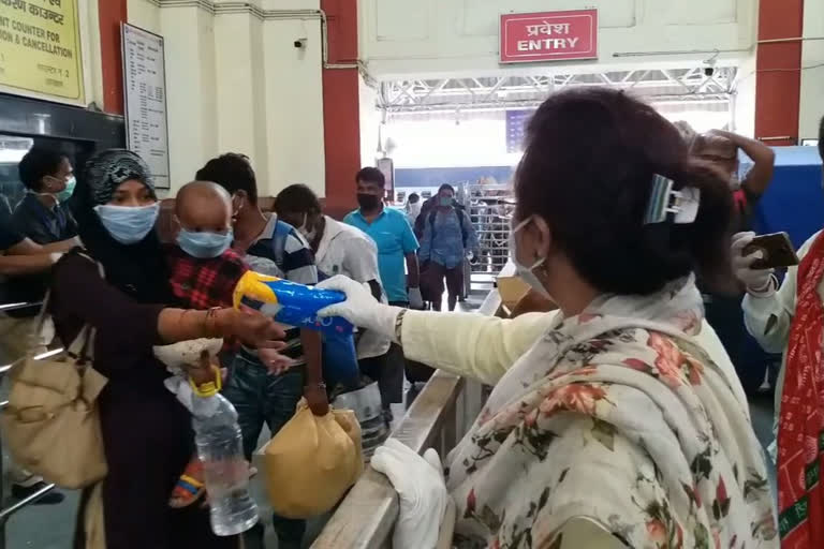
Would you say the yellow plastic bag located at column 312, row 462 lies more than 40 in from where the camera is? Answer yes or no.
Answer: yes
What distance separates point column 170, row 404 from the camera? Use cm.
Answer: 226.7 cm
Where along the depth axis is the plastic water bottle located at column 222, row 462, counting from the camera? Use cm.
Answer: 231.1 cm
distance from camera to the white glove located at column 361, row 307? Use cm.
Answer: 211.5 cm
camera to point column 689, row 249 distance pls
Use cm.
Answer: 163.9 cm
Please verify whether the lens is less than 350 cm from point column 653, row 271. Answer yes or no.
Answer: yes
